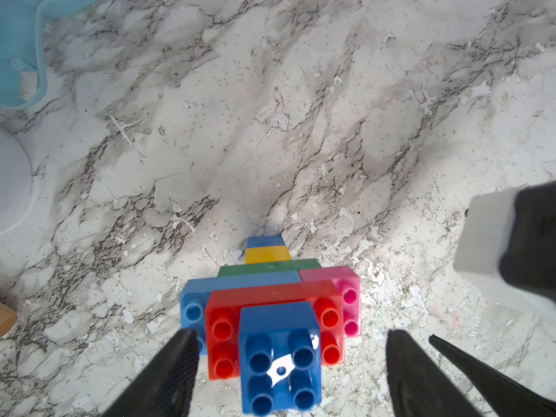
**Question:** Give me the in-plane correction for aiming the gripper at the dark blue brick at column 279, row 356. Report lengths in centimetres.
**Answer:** 0.3 centimeters to the left / 1.5 centimeters down

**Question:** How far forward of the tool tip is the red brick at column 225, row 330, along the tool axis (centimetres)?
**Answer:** 1.7 centimeters

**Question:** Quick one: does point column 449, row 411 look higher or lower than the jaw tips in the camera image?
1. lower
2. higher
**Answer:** 1.

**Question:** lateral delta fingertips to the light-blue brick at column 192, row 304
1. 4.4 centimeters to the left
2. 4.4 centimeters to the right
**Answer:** 1.

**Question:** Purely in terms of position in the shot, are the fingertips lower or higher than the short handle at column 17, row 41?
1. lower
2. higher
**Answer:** 1.

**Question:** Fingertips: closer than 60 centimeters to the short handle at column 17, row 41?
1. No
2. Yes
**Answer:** 2.

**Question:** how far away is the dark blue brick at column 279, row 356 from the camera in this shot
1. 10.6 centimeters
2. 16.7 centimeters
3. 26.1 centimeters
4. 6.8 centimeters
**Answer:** 1.

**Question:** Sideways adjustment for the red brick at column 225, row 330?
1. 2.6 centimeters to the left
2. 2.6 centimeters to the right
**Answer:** 1.

